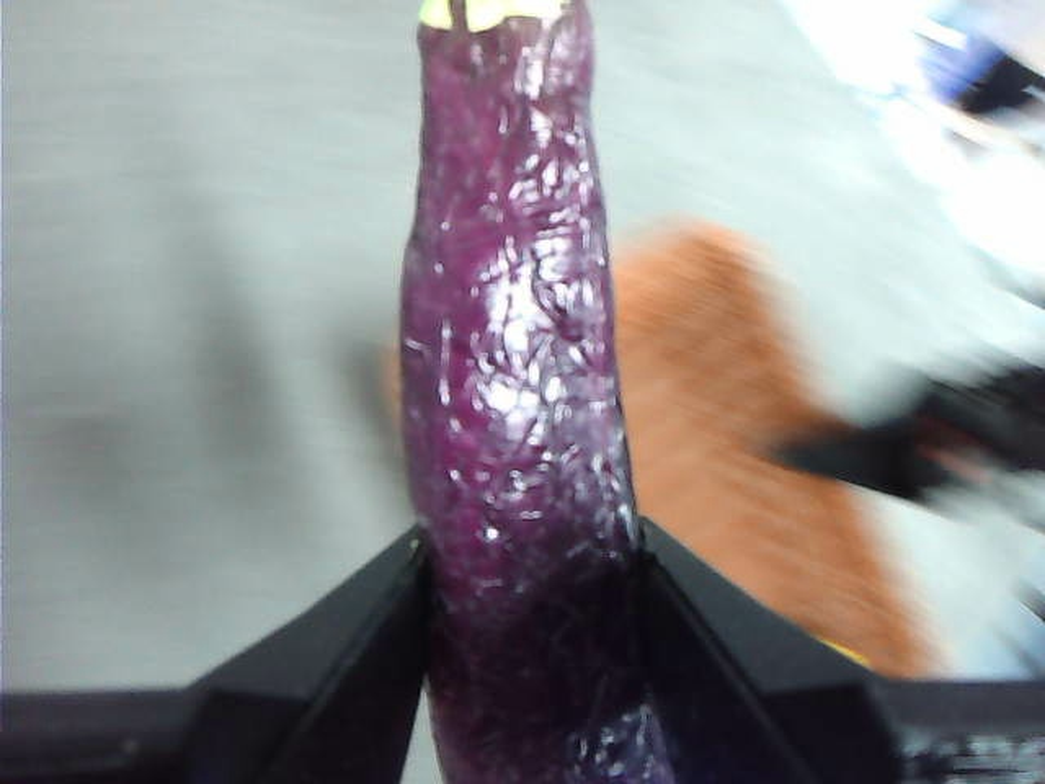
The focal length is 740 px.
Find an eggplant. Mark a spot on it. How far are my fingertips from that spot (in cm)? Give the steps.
Where the fingertips would meet: at (534, 542), depth: about 13.3 cm
Eggplant: at (513, 420), depth: about 10.7 cm
Forward = object depth - fingertip depth = 10.7 - 13.3 = -2.6 cm
Right of the fingertips: about -0.3 cm
Down from the fingertips: about -2.3 cm
Distance = sqrt(forward^2 + right^2 + down^2) = sqrt((-2.6)^2 + (-0.3)^2 + (-2.3)^2) = 3.5 cm
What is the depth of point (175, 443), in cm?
40.1
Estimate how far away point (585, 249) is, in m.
0.109
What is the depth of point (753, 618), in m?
0.093
